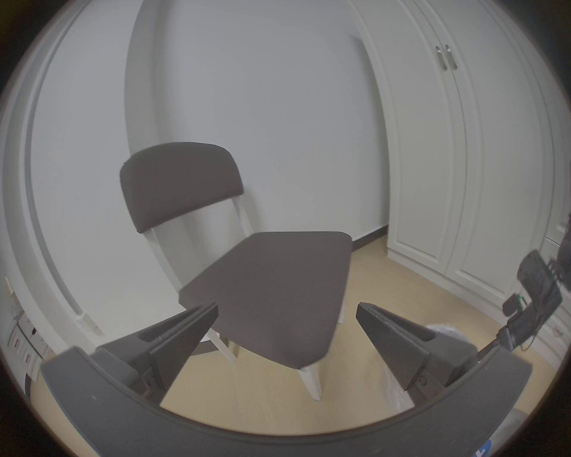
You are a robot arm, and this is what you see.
### How far is the spot at (x=311, y=191) away from the spot at (x=225, y=239), in cm? Just the number.
51.4

### How far away does the spot at (x=261, y=352) sit from the point where this was shot, in cm? Just the number.
19.0

### Guess how far the spot at (x=205, y=247) is from the lens. Measure in cm. Just the number.
69.4

### whether the spot at (x=188, y=242) is farther from the viewer than the spot at (x=221, y=327)
True or false?
true

### What's the depth of the spot at (x=225, y=239) in this frame, in cm? Just the number.
72.2

### Tell me the distance from the viewpoint to the spot at (x=311, y=191). Measure in cm. Just the number.
81.3

### Quick one: depth of the spot at (x=287, y=132), in cm? Just the number.
67.3

### How far apart, point to point, are the spot at (x=287, y=132) and the spot at (x=221, y=327), in cm? Just the number.
79.1

